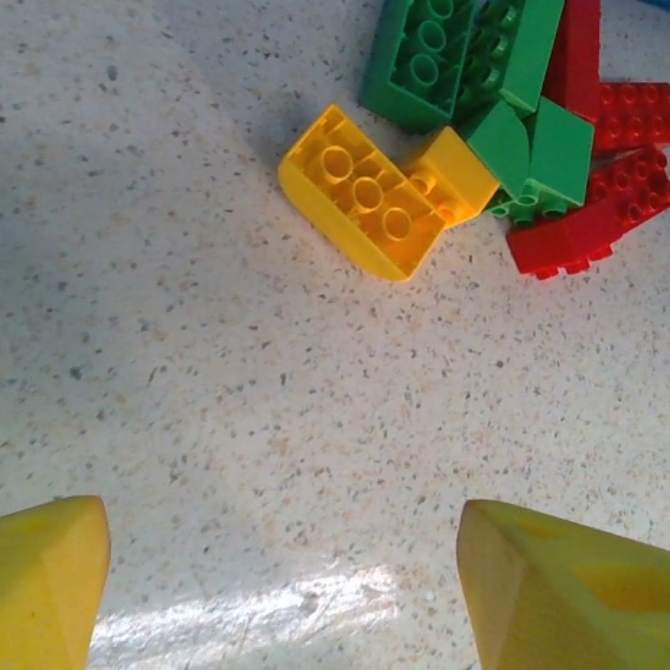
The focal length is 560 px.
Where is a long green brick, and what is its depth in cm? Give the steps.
Position in the image: (423, 31)
Endpoints: (373, 40), (464, 60)
Apparent span = √((464 - 373)² + (60 - 40)²) = 93 px
Physical span ≈ 3.7 cm
Depth = focal length · physical span / apparent span = 560 · 3.7 / 93 = 22.3 cm
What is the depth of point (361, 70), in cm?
23.6
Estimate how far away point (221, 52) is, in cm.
21.3
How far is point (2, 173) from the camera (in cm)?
18.0
